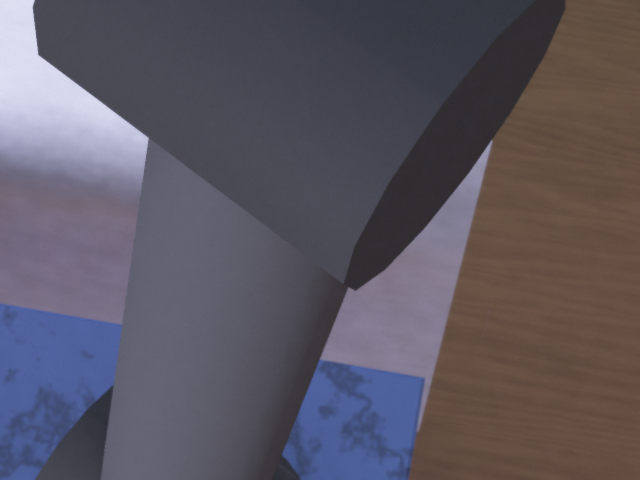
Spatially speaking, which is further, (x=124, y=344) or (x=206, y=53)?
(x=124, y=344)

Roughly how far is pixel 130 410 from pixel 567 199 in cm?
103.4

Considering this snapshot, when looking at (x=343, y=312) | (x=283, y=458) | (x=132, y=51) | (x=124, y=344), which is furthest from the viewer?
(x=343, y=312)

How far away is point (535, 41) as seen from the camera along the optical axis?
1.194ft

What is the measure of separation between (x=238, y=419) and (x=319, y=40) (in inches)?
7.87

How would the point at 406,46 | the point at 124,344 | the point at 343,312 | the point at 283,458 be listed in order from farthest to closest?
the point at 343,312 → the point at 283,458 → the point at 124,344 → the point at 406,46

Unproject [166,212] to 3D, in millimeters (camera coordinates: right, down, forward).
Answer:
(-44, -8, 403)

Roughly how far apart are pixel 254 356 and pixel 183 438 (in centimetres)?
7.0

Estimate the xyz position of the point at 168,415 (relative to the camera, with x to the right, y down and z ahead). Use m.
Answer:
(-0.053, 0.061, 0.492)

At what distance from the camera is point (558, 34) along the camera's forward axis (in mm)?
1545

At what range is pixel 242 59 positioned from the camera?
32.8cm

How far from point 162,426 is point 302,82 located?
211 mm

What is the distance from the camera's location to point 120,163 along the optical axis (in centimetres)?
78.3

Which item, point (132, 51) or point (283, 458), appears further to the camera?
point (283, 458)

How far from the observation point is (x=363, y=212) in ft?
1.073

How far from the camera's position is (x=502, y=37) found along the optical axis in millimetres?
324

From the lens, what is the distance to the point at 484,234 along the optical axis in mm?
1479

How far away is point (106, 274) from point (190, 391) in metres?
0.572

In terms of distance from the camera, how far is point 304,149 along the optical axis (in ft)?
1.076

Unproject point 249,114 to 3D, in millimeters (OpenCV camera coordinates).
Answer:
(-17, -29, 332)

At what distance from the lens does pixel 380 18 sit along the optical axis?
12.65 inches
